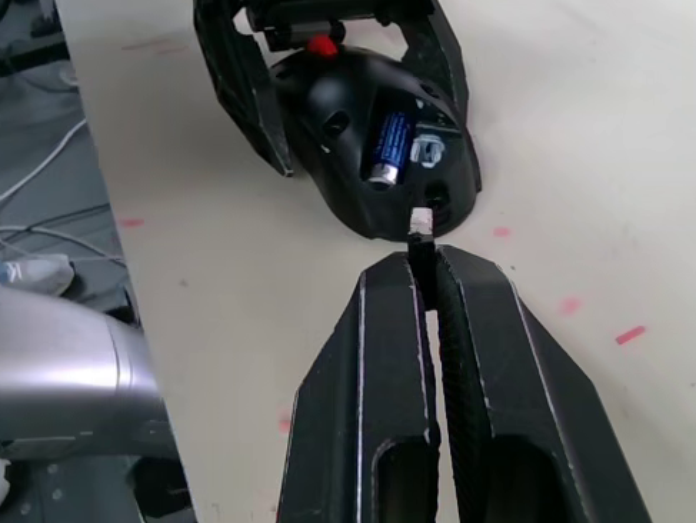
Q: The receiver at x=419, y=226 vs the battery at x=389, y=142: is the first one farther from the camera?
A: No
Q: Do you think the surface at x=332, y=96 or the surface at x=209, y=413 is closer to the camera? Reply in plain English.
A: I'd say the surface at x=209, y=413.
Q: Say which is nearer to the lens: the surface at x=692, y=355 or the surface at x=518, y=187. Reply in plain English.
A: The surface at x=692, y=355, by the look of it.
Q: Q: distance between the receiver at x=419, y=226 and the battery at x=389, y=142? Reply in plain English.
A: ~0.087 metres
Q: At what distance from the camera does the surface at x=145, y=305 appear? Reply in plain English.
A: 0.180 metres, roughly.
